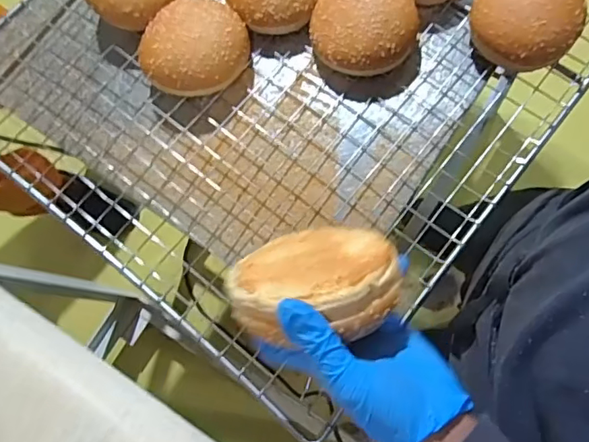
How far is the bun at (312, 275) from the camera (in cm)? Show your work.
Endpoints: (225, 289), (403, 273)
Real size ≈ 11.6 cm
Size in pixels = √((403 - 225)² + (289 - 273)²) = 179 px
Focal length ≈ 540 px
Depth = focal length · real size / size in pixels = 540 · 11.6 / 179 = 35.0 cm
